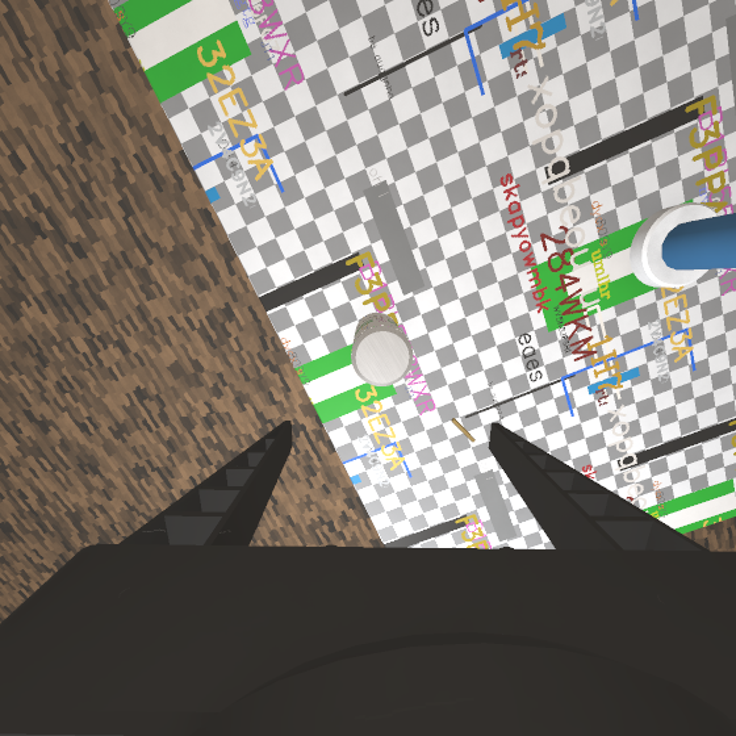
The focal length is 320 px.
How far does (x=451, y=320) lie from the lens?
39.1 cm

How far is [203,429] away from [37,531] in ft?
2.61

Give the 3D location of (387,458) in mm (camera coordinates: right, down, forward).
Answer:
(27, 125, 439)

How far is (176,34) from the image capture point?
0.32 meters

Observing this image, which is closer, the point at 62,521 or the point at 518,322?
the point at 518,322

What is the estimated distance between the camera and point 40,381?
103.8cm

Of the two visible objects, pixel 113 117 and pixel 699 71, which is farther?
pixel 113 117

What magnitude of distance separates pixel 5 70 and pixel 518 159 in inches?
52.09

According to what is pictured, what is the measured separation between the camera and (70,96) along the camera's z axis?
0.84 meters

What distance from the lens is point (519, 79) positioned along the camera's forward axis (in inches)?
12.90

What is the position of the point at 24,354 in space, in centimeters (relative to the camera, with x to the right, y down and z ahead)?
(-110.4, -4.4, 101.4)

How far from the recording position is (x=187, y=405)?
3.494ft

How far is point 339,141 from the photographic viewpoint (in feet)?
1.12

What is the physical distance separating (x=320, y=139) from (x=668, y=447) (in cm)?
59.9

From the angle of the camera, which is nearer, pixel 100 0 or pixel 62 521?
pixel 100 0

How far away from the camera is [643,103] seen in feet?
1.10

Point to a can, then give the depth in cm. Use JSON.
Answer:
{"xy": [380, 351], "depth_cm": 26.3}

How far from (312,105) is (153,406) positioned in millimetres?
1071
